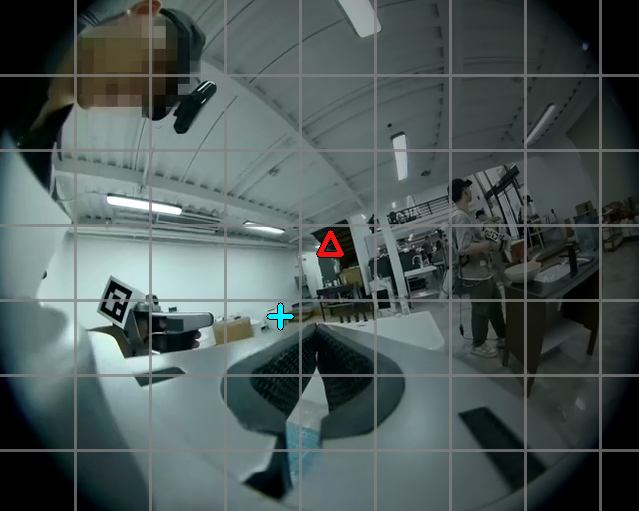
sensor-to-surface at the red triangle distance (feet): 18
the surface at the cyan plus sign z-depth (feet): 13
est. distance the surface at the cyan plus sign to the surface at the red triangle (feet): 10
